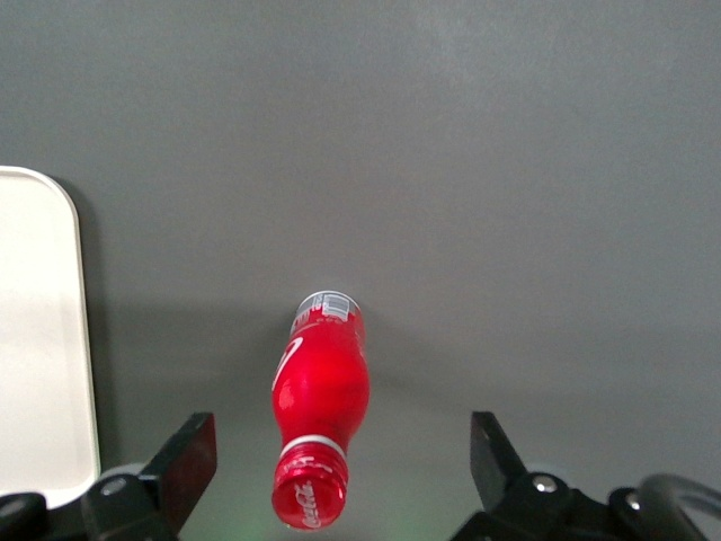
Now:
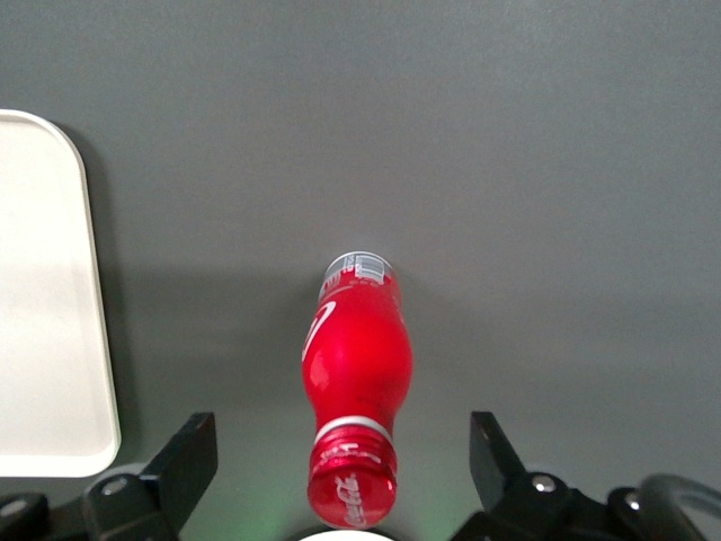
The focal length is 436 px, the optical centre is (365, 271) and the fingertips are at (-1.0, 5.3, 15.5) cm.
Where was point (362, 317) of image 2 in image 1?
[325, 350]
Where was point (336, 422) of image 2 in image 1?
[298, 440]
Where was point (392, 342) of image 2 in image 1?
[351, 372]
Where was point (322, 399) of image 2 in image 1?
[288, 421]
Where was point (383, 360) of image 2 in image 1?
[342, 387]
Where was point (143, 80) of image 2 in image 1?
[134, 140]
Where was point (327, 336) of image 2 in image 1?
[294, 367]
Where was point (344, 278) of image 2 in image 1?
[312, 316]
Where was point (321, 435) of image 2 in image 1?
[285, 451]
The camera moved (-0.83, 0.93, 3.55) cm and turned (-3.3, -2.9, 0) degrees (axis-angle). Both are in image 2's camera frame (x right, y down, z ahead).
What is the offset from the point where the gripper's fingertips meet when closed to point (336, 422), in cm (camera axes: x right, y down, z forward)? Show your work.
Same point in image 1: (298, 440)
Lens distortion: small
With the camera's turn undone = (298, 440) rotated by (3.3, 2.9, 0) degrees = (322, 411)
Shift in x = 322 - 336 = -14 px
Pixels from centre = 322 - 365 = -43 px
Depth = (focal length * move right - pixels from centre * move ahead) / shift = (436 * (-0.83) - (-43) * 3.55) / (-14) = (-361.88 - (-152.65)) / (-14) = -209.23 / (-14) = 14.9 cm
Right of the camera = (x - centre x) * depth / focal length = (336 - 365) * 14.9 / 436 = -1.0 cm
Down from the camera = (y - centre y) * depth / focal length = (422 - 271) * 14.9 / 436 = 5.2 cm
From the fingertips = (right, down, depth) - fingertips = (-1.0, 5.2, 14.9) - (-1.0, 5.3, 15.5) = (0.0, -0.1, -0.6) cm
Would closing now pinch that exact spot? yes
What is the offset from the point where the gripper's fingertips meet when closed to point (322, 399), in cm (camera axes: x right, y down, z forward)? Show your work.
Same point in image 1: (288, 421)
Lens distortion: small, but the shift is too small to rely on once the turn is undone
Depth by eye ~ 16.1 cm
Right of the camera = (x - centre x) * depth / focal length = (322 - 365) * 16.1 / 436 = -1.6 cm
Down from the camera = (y - centre y) * depth / focal length = (399 - 271) * 16.1 / 436 = 4.7 cm
From the fingertips = (right, down, depth) - fingertips = (-1.6, 4.7, 16.1) - (-1.0, 5.3, 15.5) = (-0.6, -0.6, 0.6) cm
Would closing now pinch that exact spot? maybe
